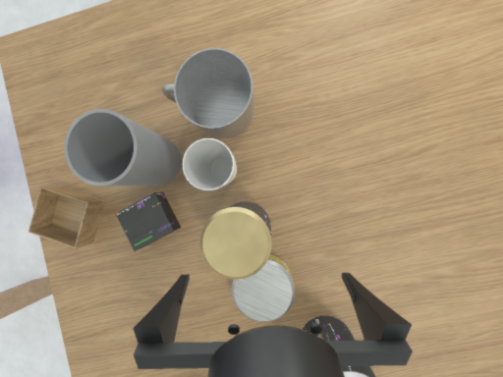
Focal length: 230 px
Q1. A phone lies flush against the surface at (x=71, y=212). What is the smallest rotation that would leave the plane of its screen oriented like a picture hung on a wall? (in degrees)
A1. about 90 degrees

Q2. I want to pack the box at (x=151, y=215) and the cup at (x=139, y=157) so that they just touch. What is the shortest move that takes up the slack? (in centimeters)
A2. about 1.0cm

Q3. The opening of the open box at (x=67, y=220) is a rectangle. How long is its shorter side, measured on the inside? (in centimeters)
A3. about 6.5cm

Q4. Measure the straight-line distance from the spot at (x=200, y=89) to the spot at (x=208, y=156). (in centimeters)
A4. about 10.2cm

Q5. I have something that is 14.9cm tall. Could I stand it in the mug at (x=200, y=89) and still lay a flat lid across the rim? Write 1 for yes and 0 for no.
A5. 0

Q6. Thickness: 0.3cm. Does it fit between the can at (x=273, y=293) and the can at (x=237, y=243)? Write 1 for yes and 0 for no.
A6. 1

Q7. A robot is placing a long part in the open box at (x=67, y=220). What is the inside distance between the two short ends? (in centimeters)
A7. about 7.2cm

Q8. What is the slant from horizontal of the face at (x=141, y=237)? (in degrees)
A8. about 0 degrees

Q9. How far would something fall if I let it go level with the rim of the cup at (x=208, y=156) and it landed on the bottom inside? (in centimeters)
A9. about 8.4cm

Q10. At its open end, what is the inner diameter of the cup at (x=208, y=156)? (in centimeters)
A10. about 5.6cm

